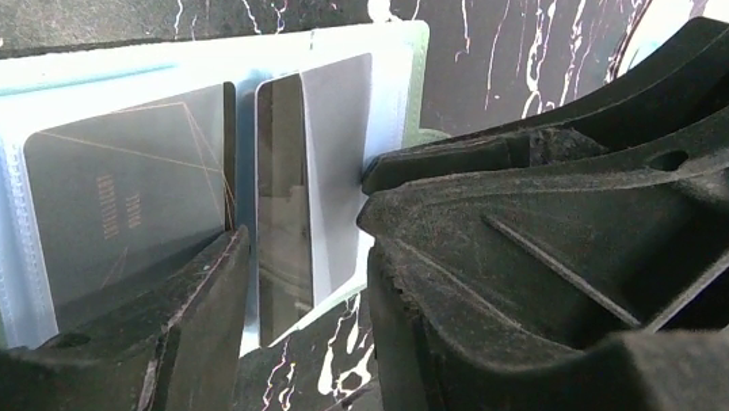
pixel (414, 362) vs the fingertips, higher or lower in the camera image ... Lower.
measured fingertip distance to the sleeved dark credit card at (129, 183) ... 2.1 inches.
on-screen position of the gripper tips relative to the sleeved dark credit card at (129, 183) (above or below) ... Below.
